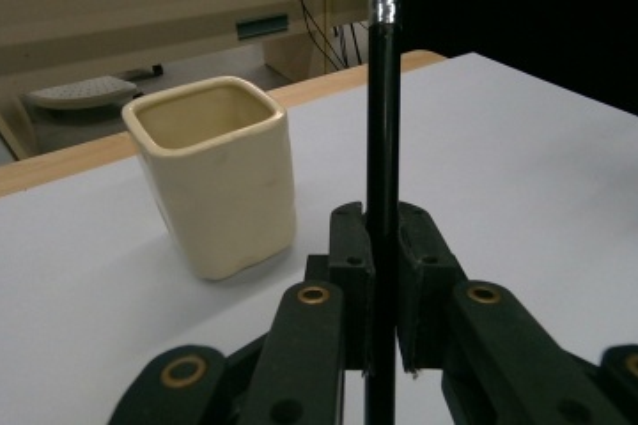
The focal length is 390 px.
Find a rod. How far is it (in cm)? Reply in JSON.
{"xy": [381, 200], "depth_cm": 8.7}
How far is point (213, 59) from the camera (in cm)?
219.0
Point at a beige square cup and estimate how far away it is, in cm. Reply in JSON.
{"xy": [208, 126], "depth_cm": 27.1}
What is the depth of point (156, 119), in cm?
24.6
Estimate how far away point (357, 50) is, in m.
1.868
